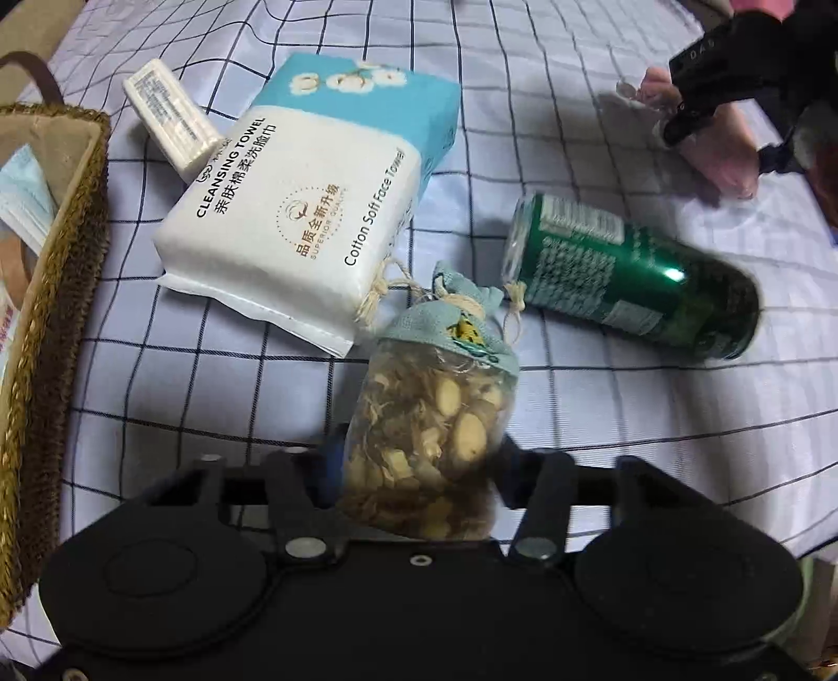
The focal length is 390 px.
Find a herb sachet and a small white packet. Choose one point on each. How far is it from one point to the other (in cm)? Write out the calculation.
Herb sachet: at (438, 419), depth ≈ 11.6 cm
Small white packet: at (171, 126), depth ≈ 13.9 cm
Gap across the image ≈ 17.9 cm
Depth gap = 13.9 - 11.6 = 2.3 cm
Straight-line distance = √(gap across the image² + depth gap²) = √(17.9² + 2.3²) = 18.0 cm
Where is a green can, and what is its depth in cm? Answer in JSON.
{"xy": [629, 273], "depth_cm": 15.6}
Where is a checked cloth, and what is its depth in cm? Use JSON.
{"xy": [603, 419], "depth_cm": 17.3}
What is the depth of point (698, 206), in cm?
21.6
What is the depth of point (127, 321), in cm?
16.8
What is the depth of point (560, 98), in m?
0.233
